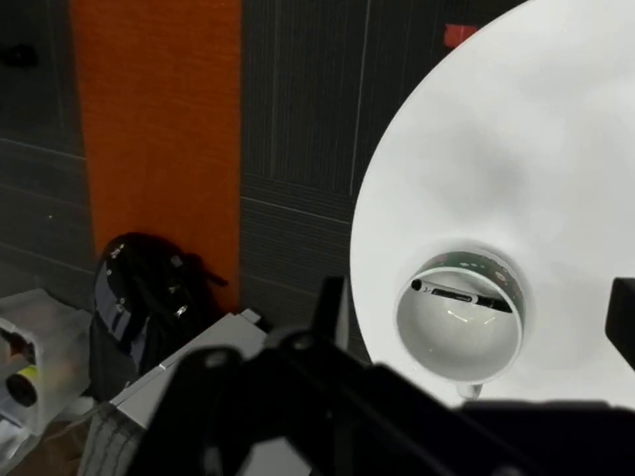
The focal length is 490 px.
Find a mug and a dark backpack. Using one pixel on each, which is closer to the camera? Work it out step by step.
Mug: at (460, 336), depth ≈ 50.8 cm
Dark backpack: at (146, 304), depth ≈ 149.0 cm
Depths: 50.8 < 149.0
Closer to the camera: mug
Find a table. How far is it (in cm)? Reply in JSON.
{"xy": [592, 164], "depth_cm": 43.9}
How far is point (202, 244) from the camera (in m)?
1.551
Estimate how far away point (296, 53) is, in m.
1.250
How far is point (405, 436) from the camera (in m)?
0.080
